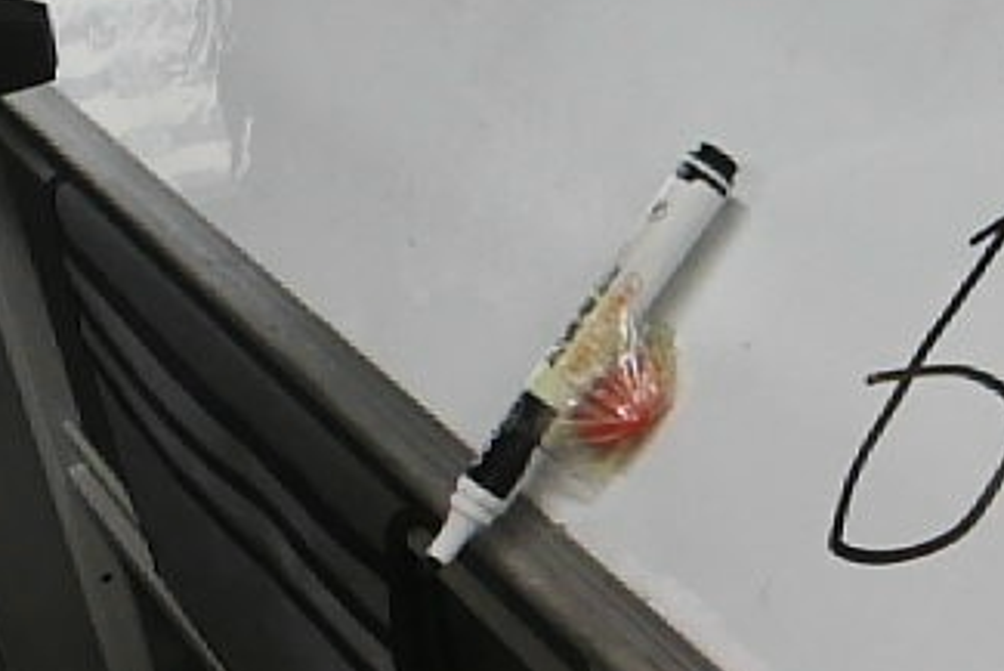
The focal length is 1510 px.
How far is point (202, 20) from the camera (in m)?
0.60
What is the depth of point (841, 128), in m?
0.40
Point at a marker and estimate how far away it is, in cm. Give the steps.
Location: (693, 193)
Edge pixels: (438, 560), (722, 152)
Size in pixels = √((722 - 438)² + (560 - 152)²) = 497 px
Actual size ≈ 13.2 cm
Depth = focal length · actual size / size in pixels = 1510 · 13.2 / 497 = 40.1 cm
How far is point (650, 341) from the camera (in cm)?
41.1
